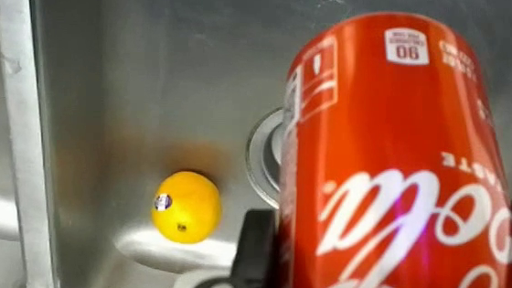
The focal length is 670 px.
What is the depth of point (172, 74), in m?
0.536
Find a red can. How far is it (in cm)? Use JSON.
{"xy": [402, 195], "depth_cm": 13.7}
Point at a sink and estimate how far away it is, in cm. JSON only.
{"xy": [14, 85], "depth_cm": 41.5}
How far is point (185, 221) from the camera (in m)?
0.548
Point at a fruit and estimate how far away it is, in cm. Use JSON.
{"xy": [189, 207], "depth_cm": 55.0}
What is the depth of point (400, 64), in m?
0.159
